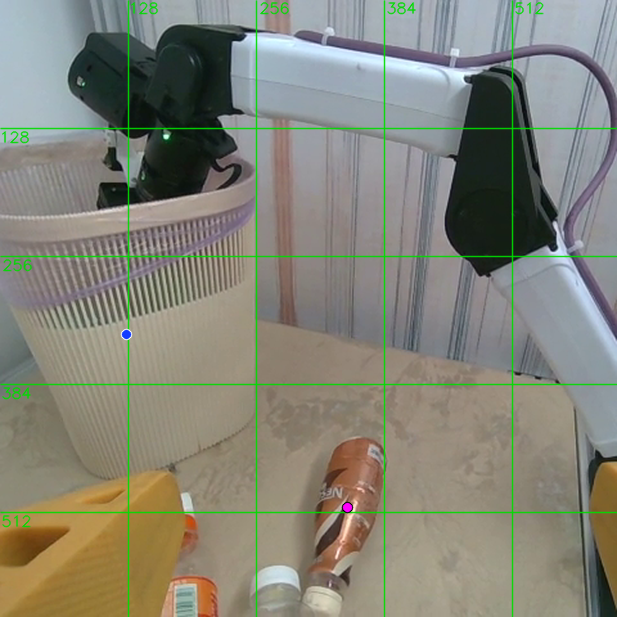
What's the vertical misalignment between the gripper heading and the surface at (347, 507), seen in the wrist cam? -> 29.1 cm down
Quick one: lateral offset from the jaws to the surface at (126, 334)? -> 22.5 cm left
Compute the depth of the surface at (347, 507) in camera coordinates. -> 45.3 cm
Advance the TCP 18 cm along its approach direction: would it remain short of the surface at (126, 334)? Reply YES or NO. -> YES
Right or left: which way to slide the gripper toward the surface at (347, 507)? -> left
